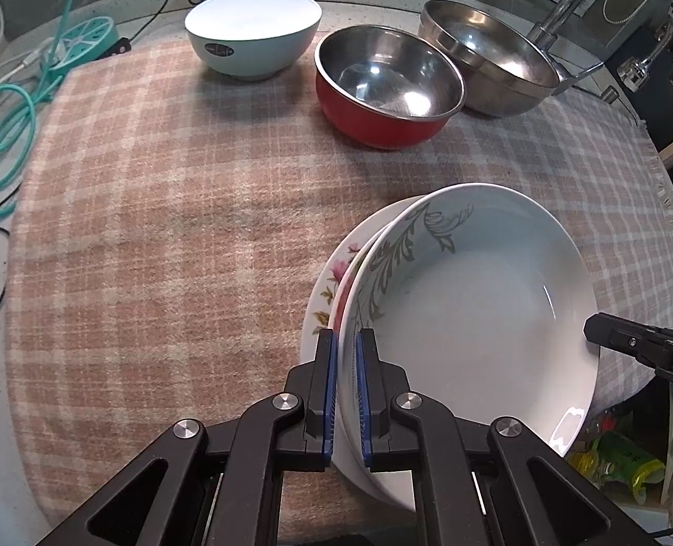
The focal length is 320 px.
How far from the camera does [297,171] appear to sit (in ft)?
0.71

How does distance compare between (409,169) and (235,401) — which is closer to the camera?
(235,401)

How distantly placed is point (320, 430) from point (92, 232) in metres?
0.21

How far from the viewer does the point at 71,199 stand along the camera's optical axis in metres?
0.18

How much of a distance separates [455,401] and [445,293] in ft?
0.19

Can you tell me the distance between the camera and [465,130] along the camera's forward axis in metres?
0.25

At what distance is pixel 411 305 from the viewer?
0.16 meters

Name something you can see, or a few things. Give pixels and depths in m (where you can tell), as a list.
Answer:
- pale blue bowl [254,33]: 0.175 m
- flowered plate [325,289]: 0.171 m
- red bowl [388,93]: 0.230 m
- white deep plate [474,321]: 0.164 m
- steel bowl [490,56]
- counter [144,232]: 0.188 m

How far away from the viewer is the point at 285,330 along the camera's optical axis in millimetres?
191

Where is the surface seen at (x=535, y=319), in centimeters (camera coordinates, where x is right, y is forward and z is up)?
(12.4, 17.2, -3.1)

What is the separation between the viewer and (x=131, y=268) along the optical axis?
0.18 meters

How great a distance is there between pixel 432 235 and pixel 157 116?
0.23 meters

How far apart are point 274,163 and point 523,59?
0.29 meters

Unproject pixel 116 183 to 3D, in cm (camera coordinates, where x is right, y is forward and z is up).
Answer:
(-16.4, 19.1, 6.3)

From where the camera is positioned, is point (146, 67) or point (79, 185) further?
point (146, 67)

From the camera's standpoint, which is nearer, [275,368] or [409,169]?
[275,368]

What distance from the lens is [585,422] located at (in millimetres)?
207

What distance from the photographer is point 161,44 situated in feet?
0.76
